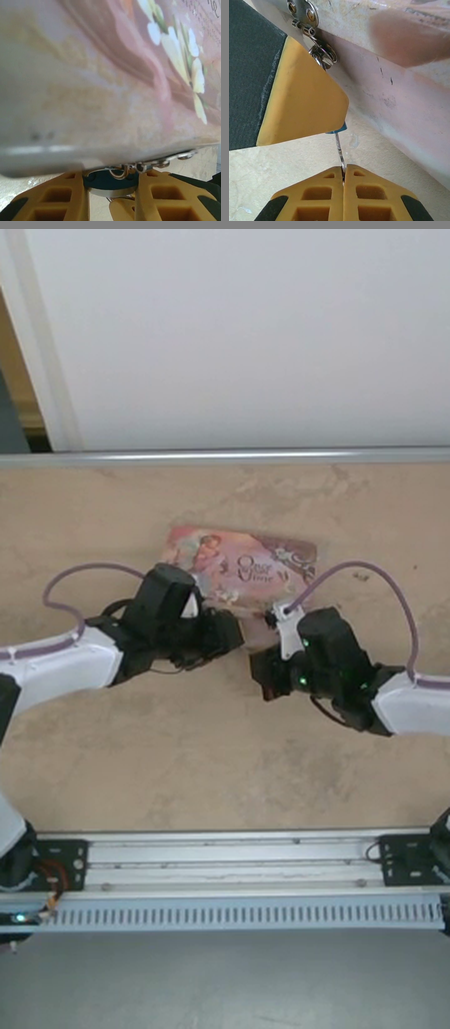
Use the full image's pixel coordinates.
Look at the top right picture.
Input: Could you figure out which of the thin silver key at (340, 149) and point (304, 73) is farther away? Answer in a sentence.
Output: Checking the thin silver key at (340, 149) against point (304, 73), the farther from the camera turns out to be the thin silver key at (340, 149).
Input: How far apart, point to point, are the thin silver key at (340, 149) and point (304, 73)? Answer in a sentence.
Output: Between the thin silver key at (340, 149) and point (304, 73), the distance is 116 mm.
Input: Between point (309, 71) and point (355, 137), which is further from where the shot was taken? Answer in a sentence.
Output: From the camera's viewpoint, the farther of point (355, 137) and point (309, 71) is point (355, 137).
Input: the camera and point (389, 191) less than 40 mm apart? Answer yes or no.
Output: no
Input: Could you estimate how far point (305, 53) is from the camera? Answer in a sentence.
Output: The camera sees point (305, 53) at a depth of 60 mm.
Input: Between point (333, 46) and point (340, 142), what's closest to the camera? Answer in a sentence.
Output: Between point (333, 46) and point (340, 142), the one that comes first in depth is point (333, 46).
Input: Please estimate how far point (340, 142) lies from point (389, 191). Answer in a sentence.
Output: The Euclidean distance from point (340, 142) to point (389, 191) measures 108 mm.
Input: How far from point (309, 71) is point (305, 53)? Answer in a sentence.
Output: distance from point (305, 53) to point (309, 71) is roughly 6 mm
